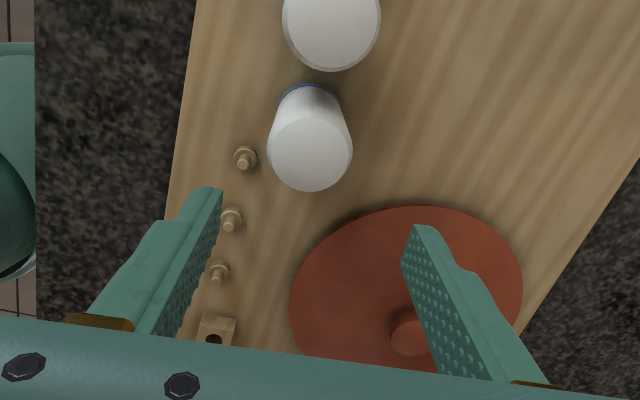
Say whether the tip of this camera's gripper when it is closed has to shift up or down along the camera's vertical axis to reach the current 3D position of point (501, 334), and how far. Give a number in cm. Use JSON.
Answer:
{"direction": "down", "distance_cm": 2.3}

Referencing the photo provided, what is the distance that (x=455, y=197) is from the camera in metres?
0.327

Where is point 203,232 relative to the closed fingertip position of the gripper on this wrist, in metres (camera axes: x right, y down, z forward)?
(-0.033, -0.001, -0.035)

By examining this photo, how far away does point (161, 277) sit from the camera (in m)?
0.092

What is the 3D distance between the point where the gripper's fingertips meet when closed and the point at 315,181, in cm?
6.4

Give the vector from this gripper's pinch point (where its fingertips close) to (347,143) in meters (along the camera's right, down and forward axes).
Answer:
(0.016, -0.041, 0.056)

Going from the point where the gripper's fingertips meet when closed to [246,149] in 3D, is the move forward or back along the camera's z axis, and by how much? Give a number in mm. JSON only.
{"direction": "forward", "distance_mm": 144}

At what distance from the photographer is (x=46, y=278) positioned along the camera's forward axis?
364 mm

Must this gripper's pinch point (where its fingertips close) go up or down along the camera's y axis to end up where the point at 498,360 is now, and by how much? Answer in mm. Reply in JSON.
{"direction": "down", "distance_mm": 26}

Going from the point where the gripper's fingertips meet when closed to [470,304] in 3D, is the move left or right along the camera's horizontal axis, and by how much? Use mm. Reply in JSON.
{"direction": "right", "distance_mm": 44}

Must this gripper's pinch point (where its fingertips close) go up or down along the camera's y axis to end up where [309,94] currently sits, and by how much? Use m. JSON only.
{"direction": "up", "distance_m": 0.077}

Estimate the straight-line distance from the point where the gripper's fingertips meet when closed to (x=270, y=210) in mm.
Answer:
180

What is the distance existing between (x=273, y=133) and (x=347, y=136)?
4.0cm

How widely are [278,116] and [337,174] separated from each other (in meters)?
0.049

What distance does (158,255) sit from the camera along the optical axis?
10.0cm

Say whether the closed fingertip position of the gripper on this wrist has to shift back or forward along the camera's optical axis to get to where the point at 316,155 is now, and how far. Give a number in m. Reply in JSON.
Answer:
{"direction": "forward", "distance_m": 0.054}

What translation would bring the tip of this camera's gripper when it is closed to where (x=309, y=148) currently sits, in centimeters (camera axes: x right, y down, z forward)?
(-0.4, -3.8, 5.2)

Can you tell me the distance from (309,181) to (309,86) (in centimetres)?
9.1

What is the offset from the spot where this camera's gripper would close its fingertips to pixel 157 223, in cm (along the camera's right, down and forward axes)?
(-4.5, -0.4, -3.9)

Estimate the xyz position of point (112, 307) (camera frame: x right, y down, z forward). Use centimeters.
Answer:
(-4.3, 2.2, 8.1)
